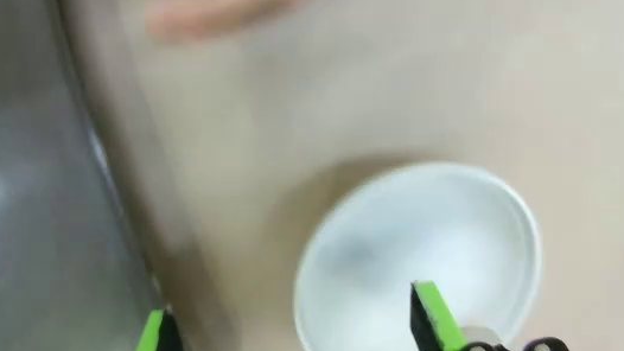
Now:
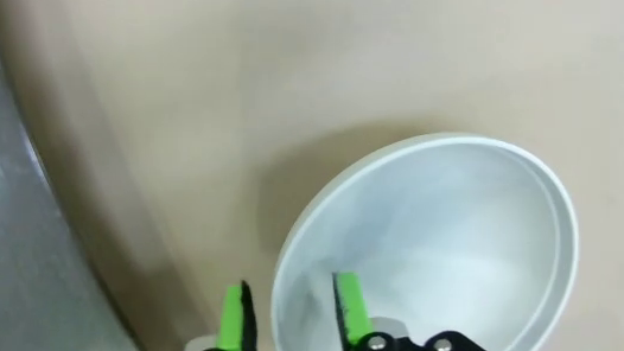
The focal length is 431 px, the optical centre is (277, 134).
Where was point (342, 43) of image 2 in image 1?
[355, 90]
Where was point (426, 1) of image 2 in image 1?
[423, 59]
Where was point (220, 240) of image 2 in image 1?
[246, 246]
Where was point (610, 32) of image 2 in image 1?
[578, 85]
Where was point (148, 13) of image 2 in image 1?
[201, 56]
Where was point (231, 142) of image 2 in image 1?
[263, 166]
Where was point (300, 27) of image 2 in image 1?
[323, 76]
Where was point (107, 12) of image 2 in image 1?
[166, 52]
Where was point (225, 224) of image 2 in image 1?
[253, 233]
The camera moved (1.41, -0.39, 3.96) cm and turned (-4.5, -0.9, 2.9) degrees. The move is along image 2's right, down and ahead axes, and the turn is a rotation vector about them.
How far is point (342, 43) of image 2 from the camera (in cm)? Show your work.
Match in image 1: (355, 90)
Lens distortion: small
Corrected for the turn = (355, 90) rotated by (4.5, 0.9, -2.9) degrees = (360, 51)
Shift in x = 360 - 342 = 18 px
Pixels from centre = 360 - 277 = 83 px
Depth = (focal length · move right - pixels from centre · move ahead) / shift = (431 · 1.41 - 83 · 3.96) / 18 = (607.71 - 328.68) / 18 = 279.03 / 18 = 15.5 cm
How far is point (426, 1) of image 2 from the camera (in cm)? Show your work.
Match in image 1: (423, 59)
Lens distortion: too large to triangulate
Depth by eye ≈ 15.4 cm
